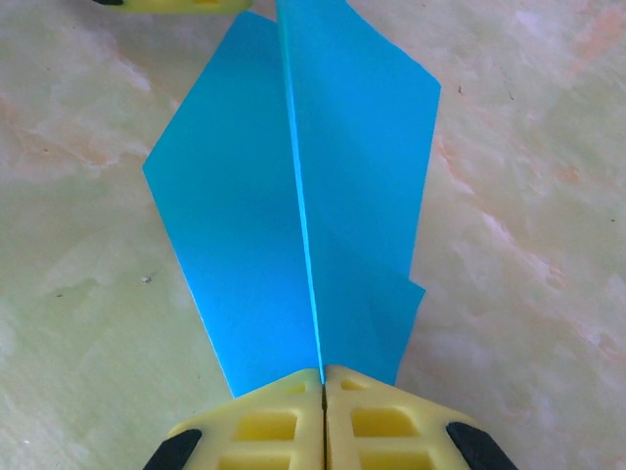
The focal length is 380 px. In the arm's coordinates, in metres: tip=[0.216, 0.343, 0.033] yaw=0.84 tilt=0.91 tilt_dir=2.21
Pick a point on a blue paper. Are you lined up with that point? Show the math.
Blue paper: at (245, 196)
Going straight down, the gripper lands at: (305, 391)
Error right in the image ≈ -0.021 m
Error up in the image ≈ 0.062 m
Image right, in the arm's axes = (cos(yaw), sin(yaw)) = (cos(0.84), sin(0.84)) = (0.667, 0.745)
Image up, in the arm's axes = (-sin(yaw), cos(yaw)) = (-0.745, 0.667)
Move = error right × image right + error up × image up = -0.021 × (0.667, 0.745) + 0.062 × (-0.745, 0.667) = (-0.060, 0.026) m
Target = tip + move = (0.216, 0.343) + (-0.060, 0.026) = (0.156, 0.369) m
Length of the move = √((-0.060)² + 0.026²) = 0.065 m
Lined up (within 0.02 m)? 0.065 ≥ 0.02, so no
